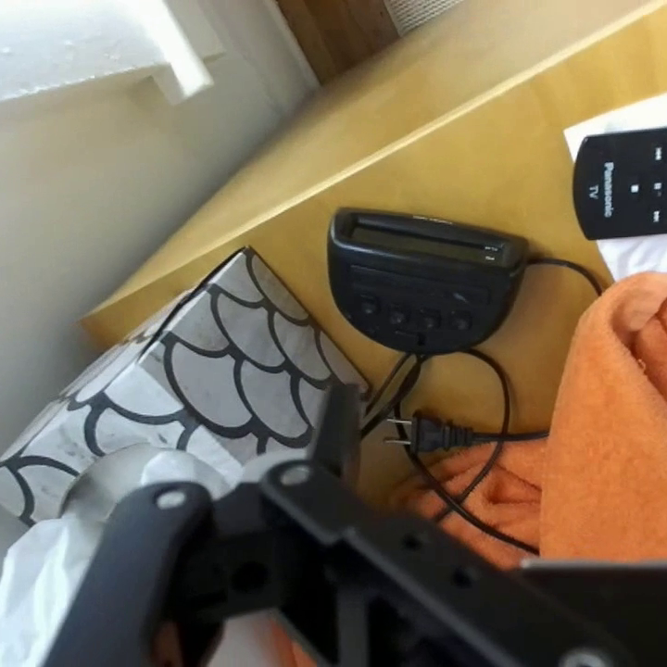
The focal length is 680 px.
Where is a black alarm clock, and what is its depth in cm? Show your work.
Pixel: (424, 271)
Opposite edges: (328, 266), (512, 303)
Size in pixels = sqrt((512 - 328)^2 + (303 - 266)^2) = 188 px
True size ≈ 9.3 cm
Depth = focal length * true size / size in pixels = 680 * 9.3 / 188 = 33.6 cm
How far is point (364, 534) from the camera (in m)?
0.092
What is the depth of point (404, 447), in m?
0.416
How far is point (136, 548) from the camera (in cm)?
9.5
